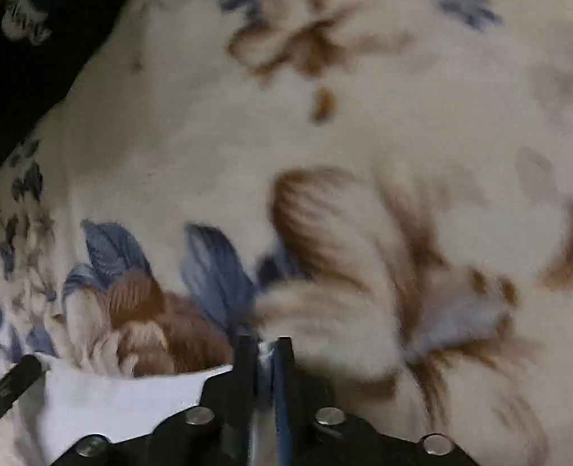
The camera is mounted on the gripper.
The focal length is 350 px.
The surface at (477, 195) is how far from the camera in millimetres? 96mm.
How far is the surface at (367, 247) from where the picture was taken in millimetres? 110mm.
From the viewpoint of this shot, is the surface at (190, 193) under 340mm away? True or false? True.
Distance of the surface at (554, 212) from camera < 50mm? True or false? False.
What is the depth value of the surface at (351, 380) in millimetres? 110mm.
What's the distance from my viewpoint to the surface at (303, 195) in millimetres? 120mm.
Give the depth of the surface at (242, 402) relative to the camera. Give it in millimetres. 84mm.
What's the distance between the surface at (242, 402) and the surface at (367, 247) in millimetres? 61mm.
